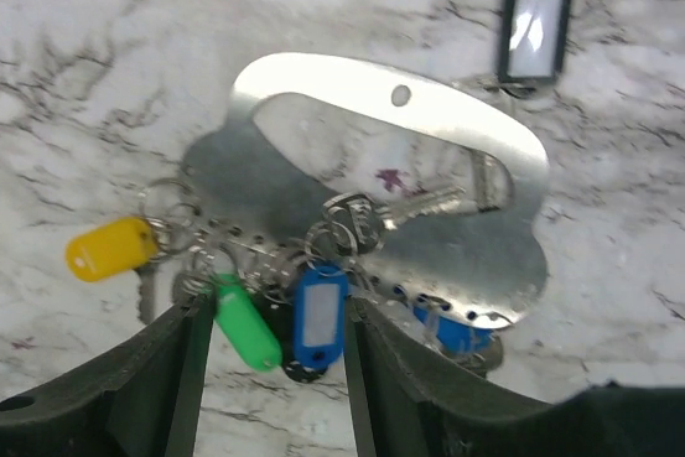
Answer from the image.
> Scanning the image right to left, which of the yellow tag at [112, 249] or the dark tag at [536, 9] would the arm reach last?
The yellow tag.
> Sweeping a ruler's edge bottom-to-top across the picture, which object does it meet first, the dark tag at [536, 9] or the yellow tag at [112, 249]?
The yellow tag.
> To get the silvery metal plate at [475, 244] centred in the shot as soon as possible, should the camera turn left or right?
Right.
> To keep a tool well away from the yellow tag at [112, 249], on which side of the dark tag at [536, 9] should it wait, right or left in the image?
Right.
